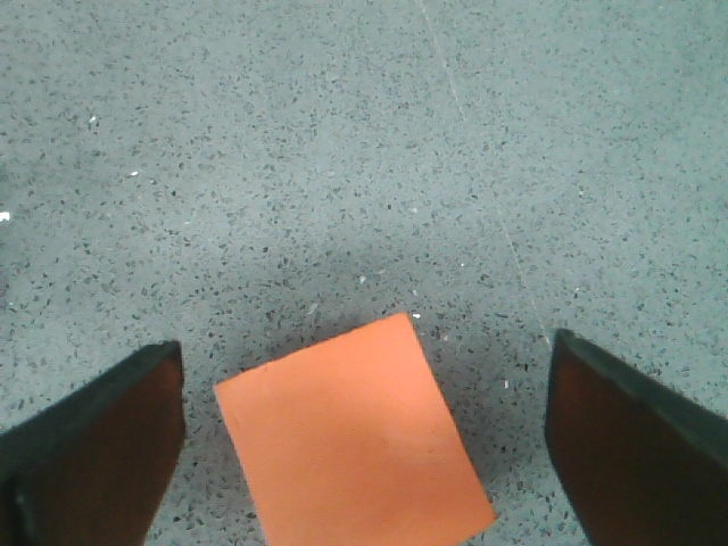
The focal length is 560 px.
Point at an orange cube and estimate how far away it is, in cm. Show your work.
Pixel: (354, 445)
Opposite edges: (252, 495), (453, 418)
Apparent span = sqrt((453 - 252)**2 + (495 - 418)**2) = 215 px
True span ~ 5.8 cm
Depth = focal length * true span / apparent span = 560 * 5.8 / 215 = 15.1 cm
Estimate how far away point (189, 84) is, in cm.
26.2
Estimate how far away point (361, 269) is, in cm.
23.9
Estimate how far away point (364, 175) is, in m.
0.257
